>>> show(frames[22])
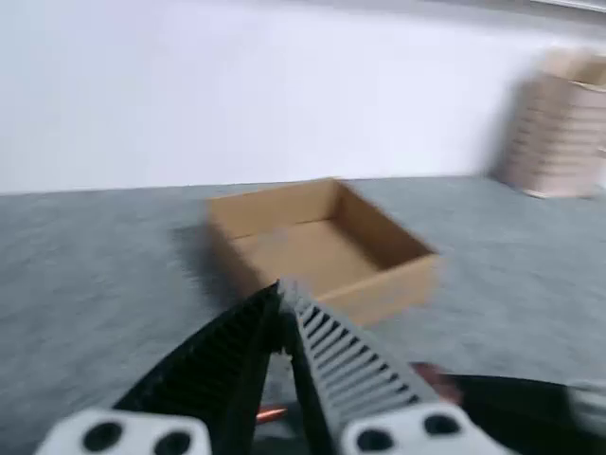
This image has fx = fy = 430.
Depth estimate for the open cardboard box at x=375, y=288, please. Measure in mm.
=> around 326 millimeters
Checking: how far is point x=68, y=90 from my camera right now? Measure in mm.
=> around 428 millimeters
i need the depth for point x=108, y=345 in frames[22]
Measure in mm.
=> around 303 millimeters
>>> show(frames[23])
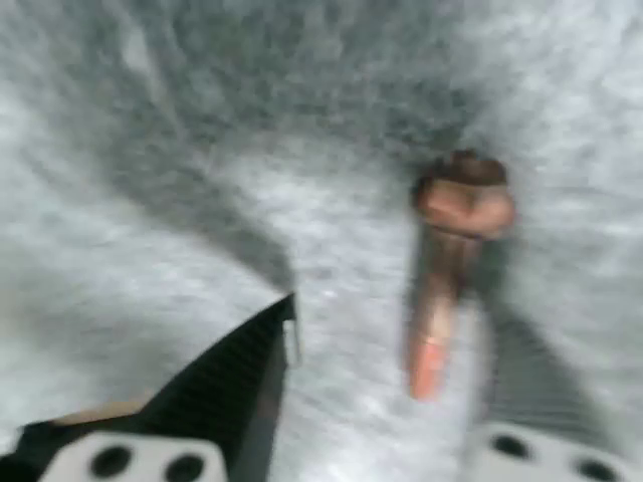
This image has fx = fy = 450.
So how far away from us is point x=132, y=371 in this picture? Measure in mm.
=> around 163 millimeters
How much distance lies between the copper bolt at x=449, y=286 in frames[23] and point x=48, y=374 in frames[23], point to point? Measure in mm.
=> around 152 millimeters
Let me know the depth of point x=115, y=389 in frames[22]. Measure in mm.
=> around 275 millimeters
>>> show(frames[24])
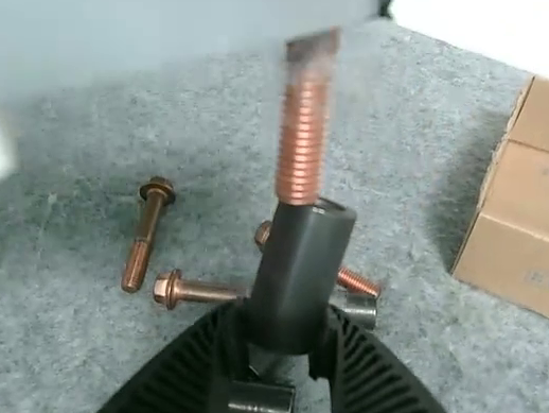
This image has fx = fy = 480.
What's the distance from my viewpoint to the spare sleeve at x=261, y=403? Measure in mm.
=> around 198 millimeters
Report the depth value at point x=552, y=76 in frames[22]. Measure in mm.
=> around 588 millimeters
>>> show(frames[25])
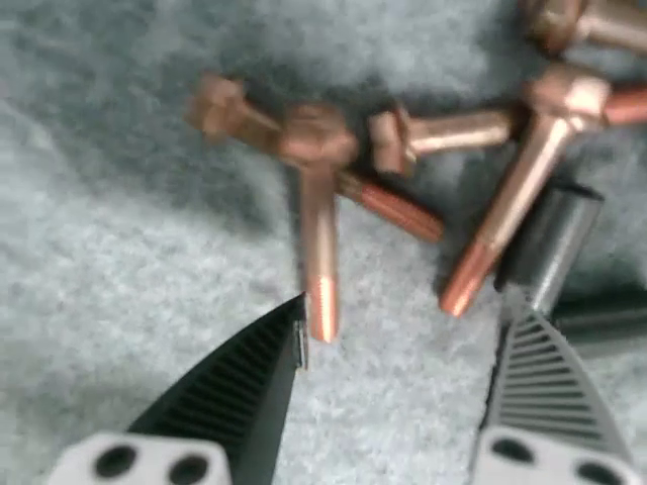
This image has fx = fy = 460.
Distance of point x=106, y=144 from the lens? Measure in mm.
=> around 127 millimeters
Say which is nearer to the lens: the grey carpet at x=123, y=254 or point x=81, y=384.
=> the grey carpet at x=123, y=254
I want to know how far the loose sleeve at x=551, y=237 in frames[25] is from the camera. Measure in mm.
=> around 122 millimeters
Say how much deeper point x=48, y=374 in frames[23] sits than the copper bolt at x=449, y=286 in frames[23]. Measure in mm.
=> around 54 millimeters
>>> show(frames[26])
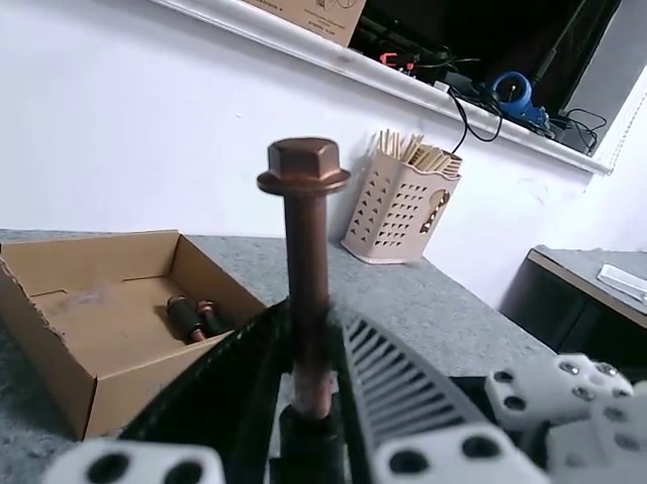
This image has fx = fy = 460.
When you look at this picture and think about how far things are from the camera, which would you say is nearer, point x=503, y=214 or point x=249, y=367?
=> point x=249, y=367
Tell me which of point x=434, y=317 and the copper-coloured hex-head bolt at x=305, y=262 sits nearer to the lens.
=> the copper-coloured hex-head bolt at x=305, y=262
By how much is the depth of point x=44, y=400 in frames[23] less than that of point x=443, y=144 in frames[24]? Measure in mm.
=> 172 millimeters
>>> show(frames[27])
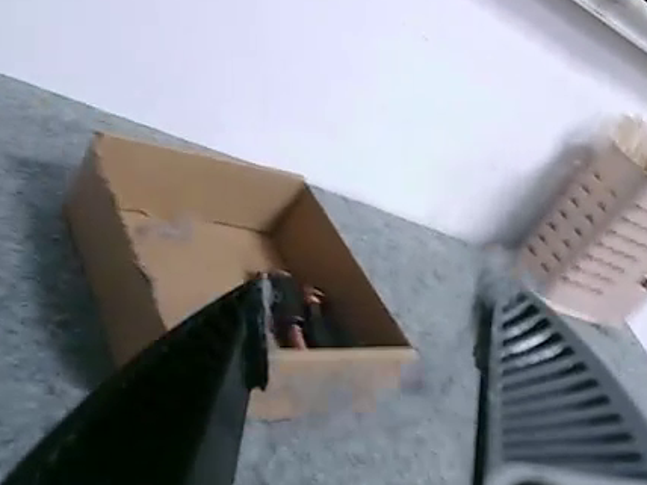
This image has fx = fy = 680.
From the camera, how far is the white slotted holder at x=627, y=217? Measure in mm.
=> around 654 millimeters
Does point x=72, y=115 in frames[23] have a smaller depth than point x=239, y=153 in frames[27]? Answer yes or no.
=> yes
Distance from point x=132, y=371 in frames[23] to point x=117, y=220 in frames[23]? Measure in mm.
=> around 66 millimeters
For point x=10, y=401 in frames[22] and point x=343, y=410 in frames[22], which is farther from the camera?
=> point x=10, y=401 in frames[22]
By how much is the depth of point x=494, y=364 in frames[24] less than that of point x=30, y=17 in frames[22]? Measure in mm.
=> 168 millimeters
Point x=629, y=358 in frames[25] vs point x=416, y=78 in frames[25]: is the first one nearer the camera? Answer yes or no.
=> no
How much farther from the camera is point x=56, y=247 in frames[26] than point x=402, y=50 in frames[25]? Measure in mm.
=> 259 millimeters
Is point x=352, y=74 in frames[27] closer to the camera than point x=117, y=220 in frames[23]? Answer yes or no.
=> no
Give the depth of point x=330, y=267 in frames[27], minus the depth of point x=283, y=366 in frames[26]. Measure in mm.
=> 330 millimeters
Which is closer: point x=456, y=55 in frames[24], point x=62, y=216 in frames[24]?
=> point x=62, y=216 in frames[24]
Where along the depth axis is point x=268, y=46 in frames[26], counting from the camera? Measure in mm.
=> around 542 millimeters
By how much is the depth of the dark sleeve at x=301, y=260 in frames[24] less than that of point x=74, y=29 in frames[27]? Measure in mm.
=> 351 millimeters
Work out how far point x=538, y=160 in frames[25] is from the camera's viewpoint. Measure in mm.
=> around 112 millimeters
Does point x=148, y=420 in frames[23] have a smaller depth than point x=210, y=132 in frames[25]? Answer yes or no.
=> yes
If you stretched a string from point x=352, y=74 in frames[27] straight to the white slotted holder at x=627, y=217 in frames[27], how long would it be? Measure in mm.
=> around 303 millimeters
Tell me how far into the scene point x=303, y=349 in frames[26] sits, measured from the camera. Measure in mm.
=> around 122 millimeters
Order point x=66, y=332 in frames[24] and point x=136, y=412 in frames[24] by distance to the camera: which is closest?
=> point x=136, y=412 in frames[24]
